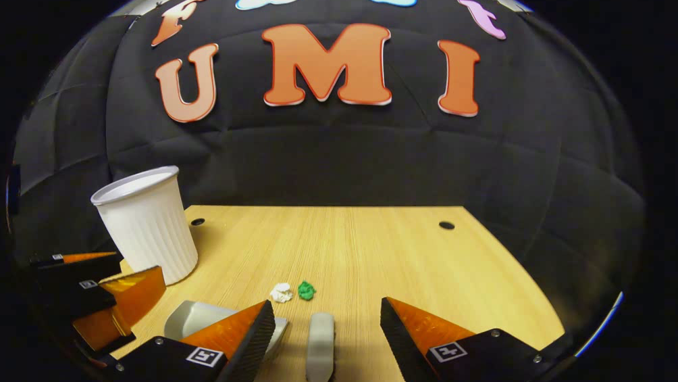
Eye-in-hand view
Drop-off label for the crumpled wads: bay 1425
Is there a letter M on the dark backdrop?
Yes, a big orange one.
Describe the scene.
A gripper with orange and black fingers reaches over a light wooden table. A ribbed white container stands on the left, with small crumpled wads and a grey object with a handle nearby. Behind the table, colourful letters hang on a black quilted-looking backdrop.
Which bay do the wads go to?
The wads go to bay 1425.
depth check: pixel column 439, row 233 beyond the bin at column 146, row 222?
yes
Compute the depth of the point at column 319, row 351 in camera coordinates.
about 21.2 cm
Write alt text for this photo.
A wide-angle view of a gripper over a light wooden table, with colourful letters on a black backdrop behind it.
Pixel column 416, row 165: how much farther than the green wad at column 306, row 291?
about 27.1 cm
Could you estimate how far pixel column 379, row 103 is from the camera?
about 51.4 cm
